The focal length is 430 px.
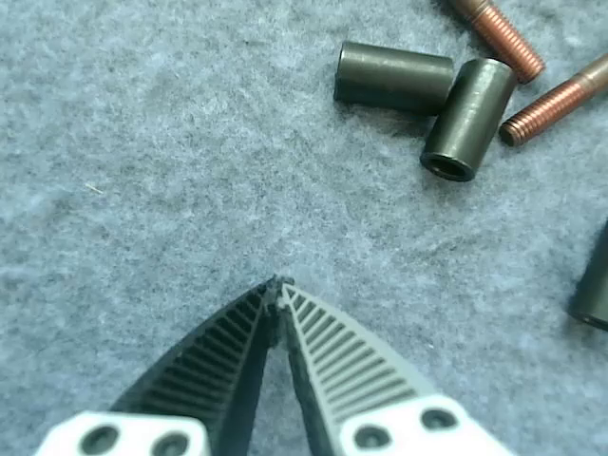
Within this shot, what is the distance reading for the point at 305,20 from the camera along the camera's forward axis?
0.472 feet

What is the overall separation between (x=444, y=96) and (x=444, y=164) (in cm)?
2.1

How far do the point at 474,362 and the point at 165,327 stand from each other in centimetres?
9.7

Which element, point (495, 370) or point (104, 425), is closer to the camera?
point (104, 425)

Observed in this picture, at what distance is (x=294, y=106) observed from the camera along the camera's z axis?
0.463 feet

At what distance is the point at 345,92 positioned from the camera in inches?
5.24

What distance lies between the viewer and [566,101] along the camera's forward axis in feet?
0.45

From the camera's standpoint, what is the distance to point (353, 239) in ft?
0.45

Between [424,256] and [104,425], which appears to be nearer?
[104,425]

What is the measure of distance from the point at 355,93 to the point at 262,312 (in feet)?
0.24

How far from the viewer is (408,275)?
0.449ft

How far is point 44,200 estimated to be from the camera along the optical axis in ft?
0.45

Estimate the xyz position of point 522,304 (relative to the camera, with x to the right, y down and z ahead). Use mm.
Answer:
(70, 24, 137)

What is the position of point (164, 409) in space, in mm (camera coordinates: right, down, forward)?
(-26, 35, 82)

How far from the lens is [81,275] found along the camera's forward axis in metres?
0.14

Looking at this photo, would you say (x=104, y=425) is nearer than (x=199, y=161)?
Yes

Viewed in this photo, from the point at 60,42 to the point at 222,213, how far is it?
7.9 cm

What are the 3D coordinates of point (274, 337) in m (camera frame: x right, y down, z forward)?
(-0.009, 0.032, 0.123)

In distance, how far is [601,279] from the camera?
0.13 m

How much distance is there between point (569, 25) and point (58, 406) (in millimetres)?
207

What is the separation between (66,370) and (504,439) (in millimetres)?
137
